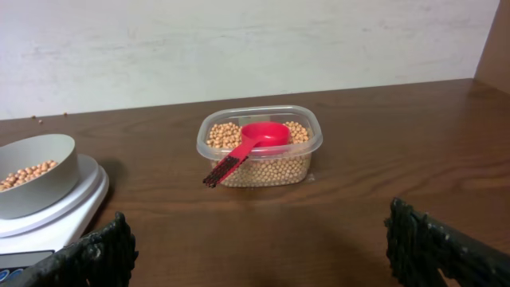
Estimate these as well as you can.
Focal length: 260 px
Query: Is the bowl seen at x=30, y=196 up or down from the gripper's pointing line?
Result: Down
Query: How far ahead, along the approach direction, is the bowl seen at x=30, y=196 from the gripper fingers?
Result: 15.0 cm
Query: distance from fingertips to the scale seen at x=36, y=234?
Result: 31.1 cm
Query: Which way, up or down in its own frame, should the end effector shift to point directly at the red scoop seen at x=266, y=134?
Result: Down
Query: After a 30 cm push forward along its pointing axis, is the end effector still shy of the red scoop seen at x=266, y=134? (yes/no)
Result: No
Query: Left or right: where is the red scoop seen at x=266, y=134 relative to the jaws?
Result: Right
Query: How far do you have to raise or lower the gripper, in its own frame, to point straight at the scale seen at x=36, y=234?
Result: Down 13.9 cm
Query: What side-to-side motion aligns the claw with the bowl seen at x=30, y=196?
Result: Left 23.7 cm
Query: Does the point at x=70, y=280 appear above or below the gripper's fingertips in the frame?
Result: Below
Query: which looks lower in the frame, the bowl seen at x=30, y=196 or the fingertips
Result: The fingertips
